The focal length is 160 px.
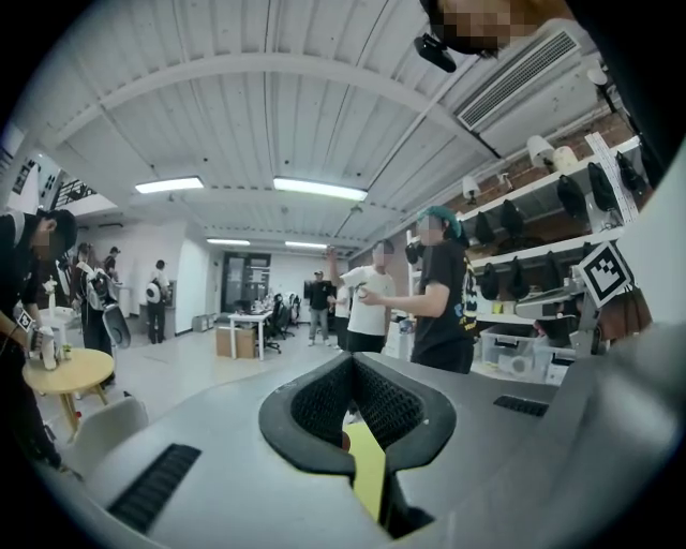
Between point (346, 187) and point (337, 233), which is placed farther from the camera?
point (337, 233)

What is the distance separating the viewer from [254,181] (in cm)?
211.3

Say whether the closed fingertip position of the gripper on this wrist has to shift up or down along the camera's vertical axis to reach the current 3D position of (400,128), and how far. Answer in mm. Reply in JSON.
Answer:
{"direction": "up", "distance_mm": 1582}

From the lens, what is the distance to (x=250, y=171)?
73.62 inches

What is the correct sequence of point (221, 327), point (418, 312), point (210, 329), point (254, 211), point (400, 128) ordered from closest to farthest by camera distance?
1. point (418, 312)
2. point (400, 128)
3. point (221, 327)
4. point (254, 211)
5. point (210, 329)

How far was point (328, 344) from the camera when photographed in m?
3.369

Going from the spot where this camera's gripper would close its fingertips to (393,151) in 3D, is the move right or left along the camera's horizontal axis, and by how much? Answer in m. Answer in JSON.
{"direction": "right", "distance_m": 0.544}

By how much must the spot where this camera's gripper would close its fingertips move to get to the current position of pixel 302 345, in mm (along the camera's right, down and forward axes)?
(-969, 1513, 3181)

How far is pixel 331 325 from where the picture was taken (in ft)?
14.442

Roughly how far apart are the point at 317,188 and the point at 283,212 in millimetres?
1622

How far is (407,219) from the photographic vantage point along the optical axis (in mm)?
2741

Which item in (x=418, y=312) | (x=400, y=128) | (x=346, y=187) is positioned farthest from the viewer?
(x=346, y=187)

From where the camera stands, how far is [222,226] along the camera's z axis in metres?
3.590

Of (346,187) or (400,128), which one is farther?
(346,187)

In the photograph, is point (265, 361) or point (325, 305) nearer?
point (265, 361)

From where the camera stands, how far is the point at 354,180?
2215mm

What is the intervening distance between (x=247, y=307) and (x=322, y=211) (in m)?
2.338

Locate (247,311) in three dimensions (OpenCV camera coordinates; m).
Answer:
(-1.797, 0.678, 2.612)

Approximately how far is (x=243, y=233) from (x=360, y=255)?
3394 mm

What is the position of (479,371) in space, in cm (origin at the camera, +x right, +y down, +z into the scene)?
(98.3, 72.7, 89.5)

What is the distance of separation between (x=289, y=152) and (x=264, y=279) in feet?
13.725

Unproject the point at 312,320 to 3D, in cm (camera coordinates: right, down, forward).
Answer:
(-76.5, 102.5, 347.0)

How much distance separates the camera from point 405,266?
9.957 ft

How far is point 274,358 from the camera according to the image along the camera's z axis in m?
2.479

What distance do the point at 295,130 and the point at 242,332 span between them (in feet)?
9.726

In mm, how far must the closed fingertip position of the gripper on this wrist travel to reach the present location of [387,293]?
1394

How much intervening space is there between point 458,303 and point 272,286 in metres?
5.207
